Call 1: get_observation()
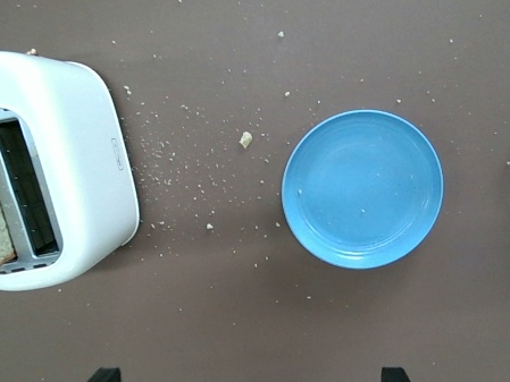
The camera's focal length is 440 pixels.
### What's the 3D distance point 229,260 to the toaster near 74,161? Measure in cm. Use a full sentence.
From point 229,260 to the toaster near 74,161 it is 24.3 cm.

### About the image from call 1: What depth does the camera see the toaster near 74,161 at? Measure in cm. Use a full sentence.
The distance from the camera to the toaster near 74,161 is 42.1 cm.

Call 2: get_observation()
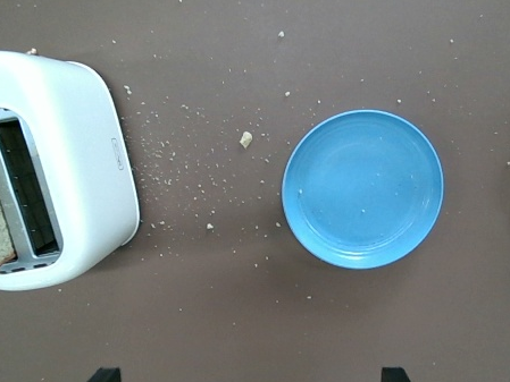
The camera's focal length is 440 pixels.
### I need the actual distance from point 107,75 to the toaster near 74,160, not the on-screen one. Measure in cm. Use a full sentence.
The segment joining point 107,75 and the toaster near 74,160 has a length of 17.2 cm.

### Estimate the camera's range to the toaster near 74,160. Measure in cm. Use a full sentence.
From the viewpoint of this photo, the toaster near 74,160 is 42.0 cm away.

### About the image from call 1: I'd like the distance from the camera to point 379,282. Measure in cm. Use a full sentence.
Point 379,282 lies at roughly 57.6 cm from the camera.

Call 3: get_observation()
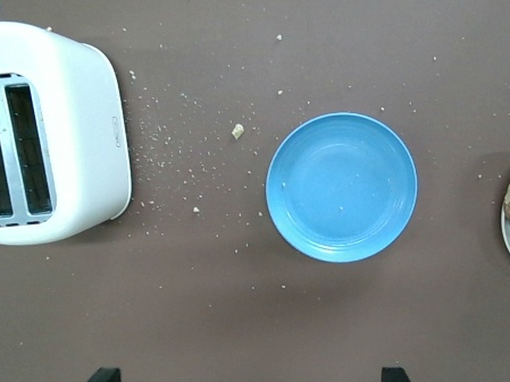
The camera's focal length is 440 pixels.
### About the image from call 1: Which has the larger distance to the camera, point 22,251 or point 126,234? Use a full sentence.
In terms of distance to the camera, between point 22,251 and point 126,234 the larger belongs to point 126,234.

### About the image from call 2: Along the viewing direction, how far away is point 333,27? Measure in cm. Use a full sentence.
From where the picture was taken, point 333,27 is about 52.5 cm away.

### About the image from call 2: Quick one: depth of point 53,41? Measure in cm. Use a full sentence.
The picture puts point 53,41 at a depth of 54.8 cm.

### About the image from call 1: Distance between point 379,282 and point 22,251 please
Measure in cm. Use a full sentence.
Point 379,282 and point 22,251 sit about 42.1 cm from each other.

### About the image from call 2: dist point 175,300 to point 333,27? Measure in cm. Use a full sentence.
The 3D distance between point 175,300 and point 333,27 comes to 40.5 cm.

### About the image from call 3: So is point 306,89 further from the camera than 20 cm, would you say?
Yes

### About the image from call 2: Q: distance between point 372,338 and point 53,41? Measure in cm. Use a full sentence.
The direct distance between point 372,338 and point 53,41 works out to 55.8 cm.

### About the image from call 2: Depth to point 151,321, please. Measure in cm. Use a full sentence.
The depth of point 151,321 is 60.6 cm.

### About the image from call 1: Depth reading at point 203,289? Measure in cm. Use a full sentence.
From the lens, point 203,289 is about 59.4 cm away.

